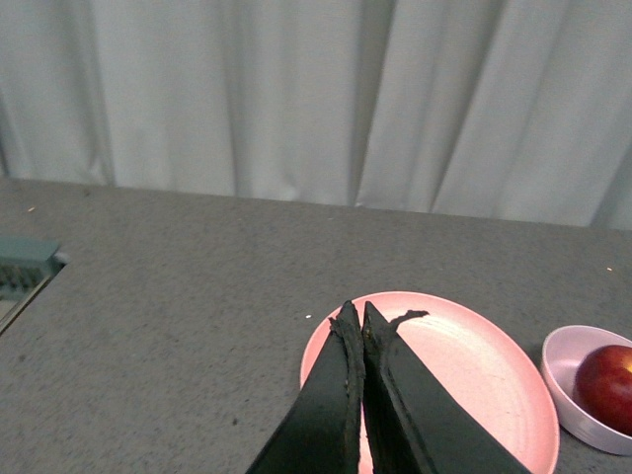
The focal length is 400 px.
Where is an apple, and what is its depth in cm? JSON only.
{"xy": [602, 392], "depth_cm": 33.4}
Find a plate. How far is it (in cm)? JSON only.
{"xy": [479, 364], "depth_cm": 40.2}
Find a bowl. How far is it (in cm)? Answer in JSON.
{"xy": [569, 345], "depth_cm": 40.7}
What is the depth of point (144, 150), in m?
0.627
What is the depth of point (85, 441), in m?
0.324
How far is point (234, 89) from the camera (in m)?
0.568
